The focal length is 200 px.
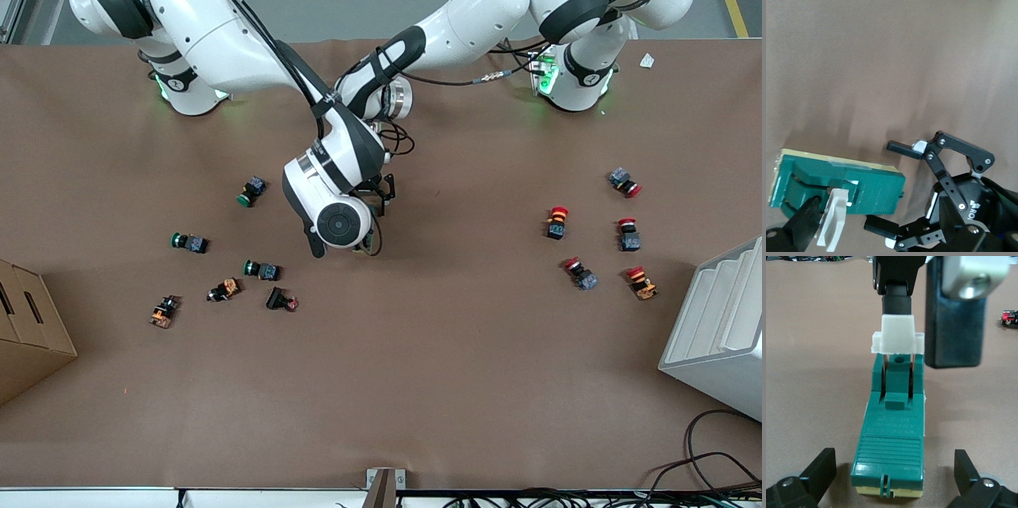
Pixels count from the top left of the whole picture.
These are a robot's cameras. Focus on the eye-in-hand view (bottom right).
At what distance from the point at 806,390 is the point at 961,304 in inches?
6.87

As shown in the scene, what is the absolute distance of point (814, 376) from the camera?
0.23m

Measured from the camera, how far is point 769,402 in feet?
0.68

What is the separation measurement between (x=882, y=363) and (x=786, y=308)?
297 mm

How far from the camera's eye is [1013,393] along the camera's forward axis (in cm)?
20.1

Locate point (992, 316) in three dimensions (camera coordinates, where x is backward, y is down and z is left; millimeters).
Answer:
(-334, -112, -172)

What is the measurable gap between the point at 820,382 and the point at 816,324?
0.465 ft

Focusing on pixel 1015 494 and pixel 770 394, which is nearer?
pixel 1015 494

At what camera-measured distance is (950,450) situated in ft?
0.52

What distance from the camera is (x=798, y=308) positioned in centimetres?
37.2

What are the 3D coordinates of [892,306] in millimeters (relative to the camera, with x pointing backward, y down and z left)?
(-149, -55, -1)

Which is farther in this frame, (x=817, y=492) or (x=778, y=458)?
(x=778, y=458)

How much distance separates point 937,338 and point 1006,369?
16.2 cm

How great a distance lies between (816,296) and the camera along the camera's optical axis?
16.41 inches

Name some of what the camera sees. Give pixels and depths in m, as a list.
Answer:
- dark-green load switch [892,437]: 0.136 m

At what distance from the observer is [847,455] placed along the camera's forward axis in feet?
0.53

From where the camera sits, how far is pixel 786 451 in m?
0.17

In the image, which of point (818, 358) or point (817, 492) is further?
point (818, 358)
